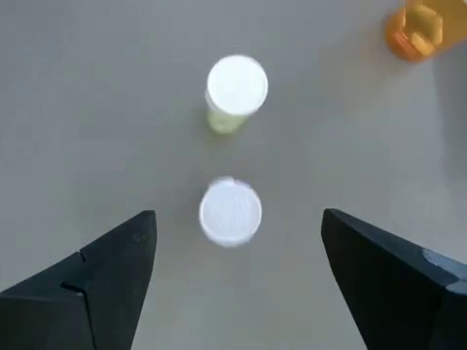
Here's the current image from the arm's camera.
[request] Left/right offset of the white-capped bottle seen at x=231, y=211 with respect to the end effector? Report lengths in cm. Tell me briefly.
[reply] Estimate: 0.8 cm left.
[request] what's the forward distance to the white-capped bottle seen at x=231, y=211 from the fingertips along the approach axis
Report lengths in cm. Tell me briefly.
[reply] Approx. 1.3 cm.
